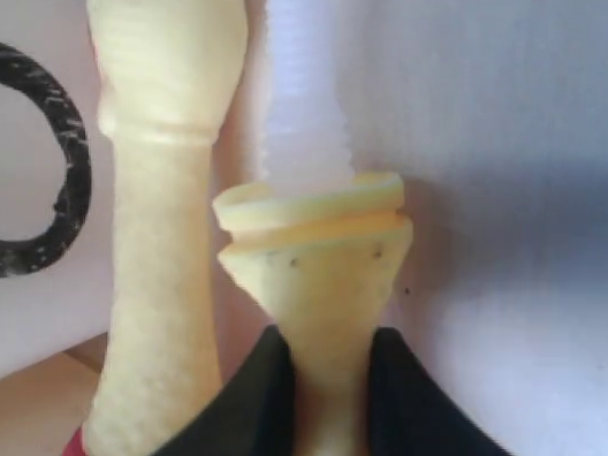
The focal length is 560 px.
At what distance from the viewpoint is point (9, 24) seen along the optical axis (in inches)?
6.18

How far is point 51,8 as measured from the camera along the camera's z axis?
0.17 meters

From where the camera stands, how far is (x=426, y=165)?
125mm

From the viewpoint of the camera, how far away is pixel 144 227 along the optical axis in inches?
5.72

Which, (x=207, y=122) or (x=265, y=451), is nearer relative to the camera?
(x=265, y=451)

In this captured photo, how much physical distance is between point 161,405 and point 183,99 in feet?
0.25

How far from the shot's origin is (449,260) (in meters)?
0.13

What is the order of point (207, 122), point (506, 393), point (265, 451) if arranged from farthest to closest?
point (207, 122)
point (506, 393)
point (265, 451)

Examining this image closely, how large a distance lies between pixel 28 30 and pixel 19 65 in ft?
0.03

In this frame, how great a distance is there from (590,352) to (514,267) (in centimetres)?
2.1

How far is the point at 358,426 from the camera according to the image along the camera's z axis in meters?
0.10

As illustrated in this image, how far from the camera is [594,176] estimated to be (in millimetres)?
101

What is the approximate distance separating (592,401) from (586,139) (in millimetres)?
51

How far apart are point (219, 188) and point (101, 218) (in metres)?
0.04

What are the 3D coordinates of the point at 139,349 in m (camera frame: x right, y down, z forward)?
(-0.041, 0.031, 0.146)

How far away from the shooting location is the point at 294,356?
0.10 meters

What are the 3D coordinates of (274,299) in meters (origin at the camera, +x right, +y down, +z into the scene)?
(-0.005, 0.013, 0.100)

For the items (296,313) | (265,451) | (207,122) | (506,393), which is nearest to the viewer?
(265,451)

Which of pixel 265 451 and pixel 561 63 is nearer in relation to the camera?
pixel 265 451

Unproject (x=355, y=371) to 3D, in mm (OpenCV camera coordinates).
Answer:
(9, 26, 103)

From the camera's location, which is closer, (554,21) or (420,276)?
(554,21)

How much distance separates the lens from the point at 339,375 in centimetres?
10.2

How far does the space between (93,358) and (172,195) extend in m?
0.13
